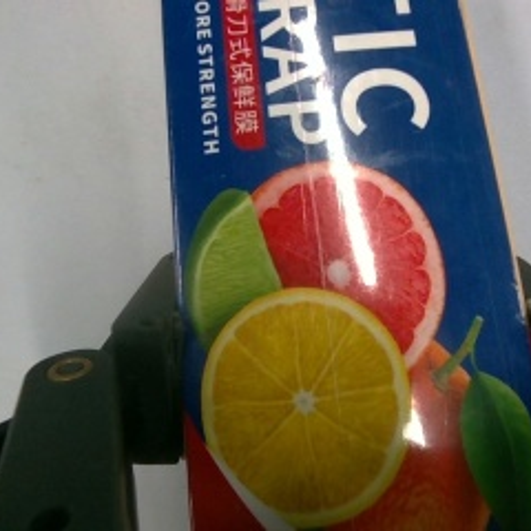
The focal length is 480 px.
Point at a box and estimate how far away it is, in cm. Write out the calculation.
Pixel: (366, 425)
Edges: (179, 273), (512, 256)
Apparent size = sqrt((512 - 179)**2 + (273 - 256)**2) = 333 px
Physical size ~ 4.4 cm
Distance = focal length * physical size / apparent size = 480 * 4.4 / 333 = 6.3 cm
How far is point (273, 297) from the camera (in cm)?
6.2
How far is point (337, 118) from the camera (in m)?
0.067
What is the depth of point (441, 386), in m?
0.061
